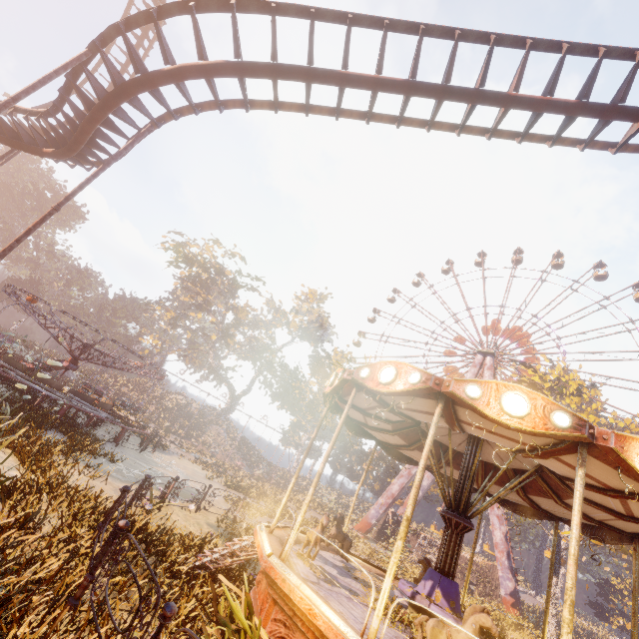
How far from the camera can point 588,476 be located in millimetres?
5309

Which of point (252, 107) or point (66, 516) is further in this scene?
point (252, 107)

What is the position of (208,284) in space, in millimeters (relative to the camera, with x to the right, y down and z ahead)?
(-16050, -5110, 46062)

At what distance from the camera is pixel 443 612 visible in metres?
5.92

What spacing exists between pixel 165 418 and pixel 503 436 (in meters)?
45.3

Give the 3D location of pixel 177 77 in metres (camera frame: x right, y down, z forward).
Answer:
(-3.60, -6.12, 8.08)

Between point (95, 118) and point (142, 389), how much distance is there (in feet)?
159

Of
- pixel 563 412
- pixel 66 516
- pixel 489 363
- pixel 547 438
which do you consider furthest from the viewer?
pixel 489 363

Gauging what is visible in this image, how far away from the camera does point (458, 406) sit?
17.7 feet

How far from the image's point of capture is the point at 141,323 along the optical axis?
68.5 metres

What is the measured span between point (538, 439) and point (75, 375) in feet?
163

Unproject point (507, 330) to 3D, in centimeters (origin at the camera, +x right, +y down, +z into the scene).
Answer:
(2813, 172, 4775)

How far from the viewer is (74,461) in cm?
1007

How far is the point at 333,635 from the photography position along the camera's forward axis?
3910 millimetres

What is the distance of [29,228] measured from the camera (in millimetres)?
8219

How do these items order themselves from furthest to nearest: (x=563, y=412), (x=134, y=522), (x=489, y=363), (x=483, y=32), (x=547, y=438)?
(x=489, y=363), (x=483, y=32), (x=134, y=522), (x=547, y=438), (x=563, y=412)

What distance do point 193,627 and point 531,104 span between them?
13560 mm

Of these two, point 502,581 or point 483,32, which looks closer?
point 483,32

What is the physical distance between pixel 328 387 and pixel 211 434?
3966 cm

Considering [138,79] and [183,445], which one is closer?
[138,79]

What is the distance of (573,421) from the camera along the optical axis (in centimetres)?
441

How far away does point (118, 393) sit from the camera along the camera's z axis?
4794cm

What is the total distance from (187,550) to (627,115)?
50.8 ft
